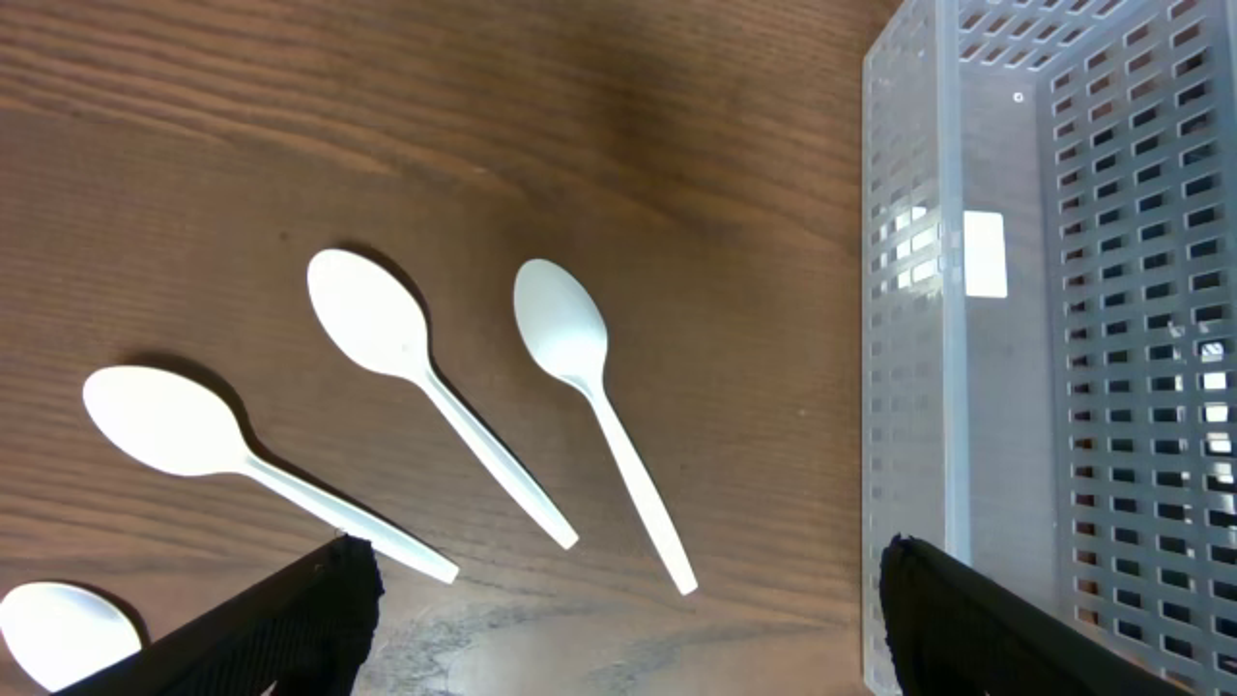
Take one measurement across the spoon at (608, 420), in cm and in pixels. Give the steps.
Actual size ≈ 17.1 cm
Edges: (529, 261), (693, 590)
Apparent size = √((693 - 529)² + (590 - 261)²) = 368 px
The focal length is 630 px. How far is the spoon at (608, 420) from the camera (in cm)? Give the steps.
Distance = focal length · actual size / apparent size = 630 · 17.1 / 368 = 29.3 cm
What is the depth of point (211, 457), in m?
0.265
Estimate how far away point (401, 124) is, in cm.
29.9
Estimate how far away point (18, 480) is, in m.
0.260
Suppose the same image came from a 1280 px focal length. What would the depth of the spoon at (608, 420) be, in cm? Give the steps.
Distance = focal length · actual size / apparent size = 1280 · 17.1 / 368 = 59.5 cm
